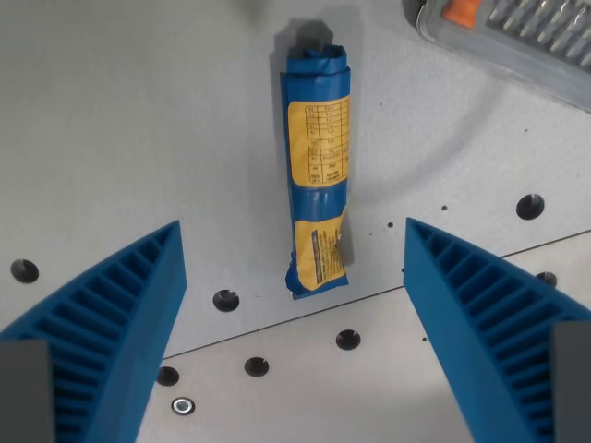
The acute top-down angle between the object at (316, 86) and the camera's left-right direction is 88 degrees.
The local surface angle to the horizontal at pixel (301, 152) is 30 degrees.
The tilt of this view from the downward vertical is 25 degrees.
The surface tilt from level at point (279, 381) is 0 degrees.
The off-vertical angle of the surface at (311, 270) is 80 degrees.
